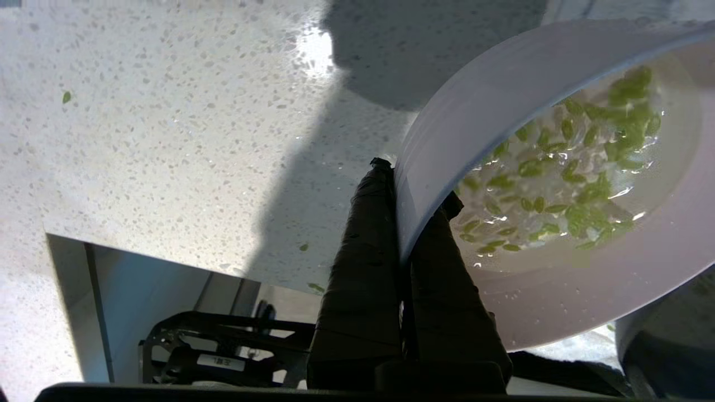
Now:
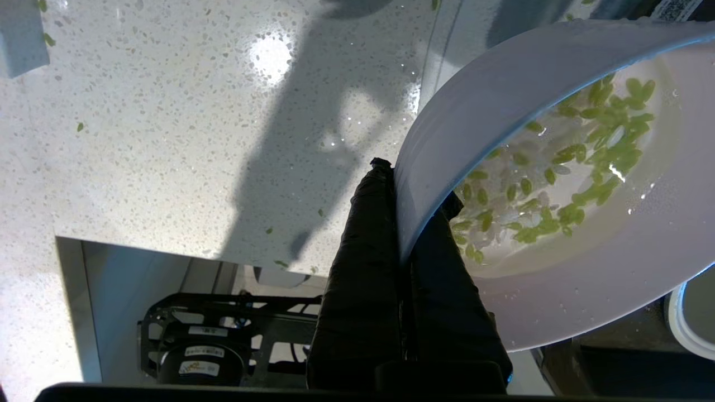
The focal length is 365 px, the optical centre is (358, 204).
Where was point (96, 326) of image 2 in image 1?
[104, 332]
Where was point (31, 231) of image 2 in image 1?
[17, 226]
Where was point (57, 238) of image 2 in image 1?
[48, 235]
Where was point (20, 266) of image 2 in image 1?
[9, 264]
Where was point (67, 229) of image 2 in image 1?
[59, 227]
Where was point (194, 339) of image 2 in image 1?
[203, 372]
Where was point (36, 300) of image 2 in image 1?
[30, 303]
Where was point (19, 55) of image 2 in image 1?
out of view
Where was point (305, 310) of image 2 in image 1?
hidden
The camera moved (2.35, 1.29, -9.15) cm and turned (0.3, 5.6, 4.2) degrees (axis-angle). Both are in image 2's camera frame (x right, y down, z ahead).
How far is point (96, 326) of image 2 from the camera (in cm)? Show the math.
Same point in image 1: (104, 332)
Lens distortion: small
Without the rotation = (104, 332) rotated by (-0.3, -5.6, -4.2) degrees = (58, 365)
Shift in y = 365 - 326 = 39 px
Pixels from centre = 365 - 204 = 161 px
Depth = (focal length · move down - pixels from centre · move ahead) / shift = (365 · 1.29 - 161 · (-9.15)) / 39 = (470.85 - (-1473.15)) / 39 = 1944 / 39 = 49.8 cm
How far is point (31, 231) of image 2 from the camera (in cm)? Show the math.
Same point in image 1: (17, 226)
Lens distortion: small
Without the rotation = (17, 226) rotated by (-0.3, -5.6, -4.2) degrees = (-54, 259)
Shift in x = -54 - 31 = -85 px
Pixels from centre = -54 - 358 = -412 px
Depth = (focal length · move right - pixels from centre · move ahead) / shift = (365 · 2.35 - (-412) · (-9.15)) / (-85) = (857.75 - 3769.8) / (-85) = -2912.05 / (-85) = 34.3 cm
